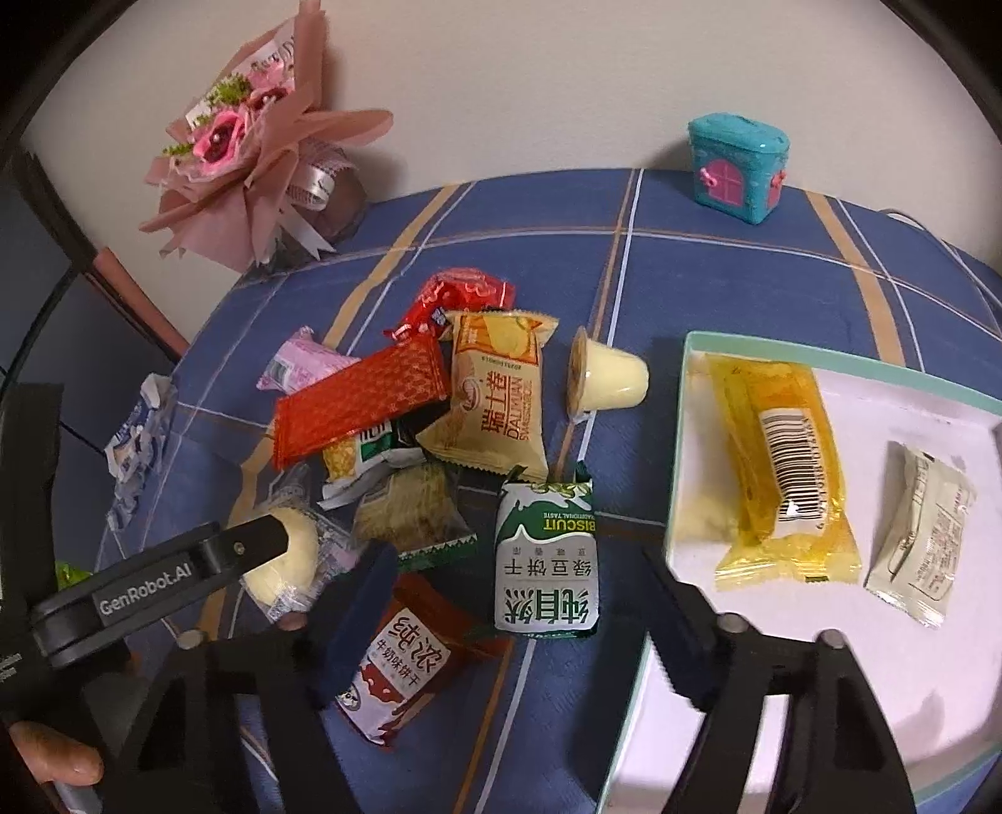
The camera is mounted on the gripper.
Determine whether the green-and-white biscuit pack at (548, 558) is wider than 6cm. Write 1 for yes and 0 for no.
0

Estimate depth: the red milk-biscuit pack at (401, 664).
141mm or so.

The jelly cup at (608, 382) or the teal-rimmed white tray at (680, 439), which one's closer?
Should be the teal-rimmed white tray.

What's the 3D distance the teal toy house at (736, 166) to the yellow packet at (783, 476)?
That's roughly 267mm.

